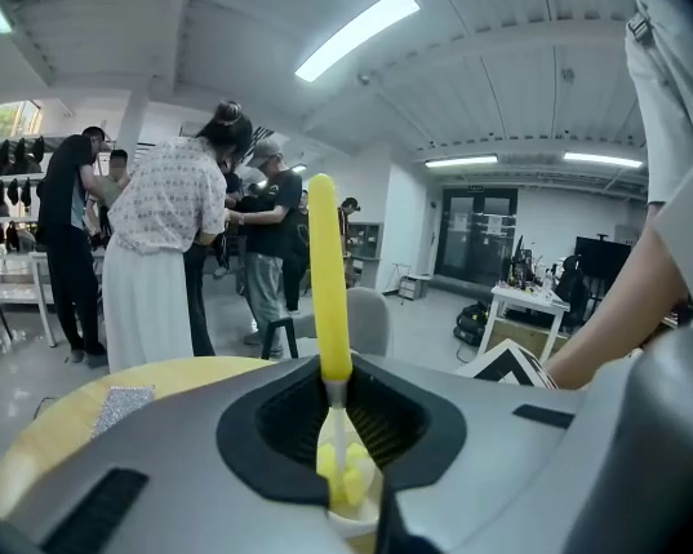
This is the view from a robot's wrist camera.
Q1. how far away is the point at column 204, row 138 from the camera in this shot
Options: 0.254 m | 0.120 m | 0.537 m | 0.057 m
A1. 0.537 m

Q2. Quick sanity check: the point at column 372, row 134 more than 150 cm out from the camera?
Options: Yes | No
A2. Yes

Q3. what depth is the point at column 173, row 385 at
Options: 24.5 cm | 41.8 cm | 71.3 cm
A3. 24.5 cm

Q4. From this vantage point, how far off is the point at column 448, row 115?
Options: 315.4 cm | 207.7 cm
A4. 207.7 cm

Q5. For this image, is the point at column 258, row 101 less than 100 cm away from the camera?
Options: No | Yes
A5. No

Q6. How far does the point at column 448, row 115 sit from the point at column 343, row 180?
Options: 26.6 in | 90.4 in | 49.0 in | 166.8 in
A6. 90.4 in

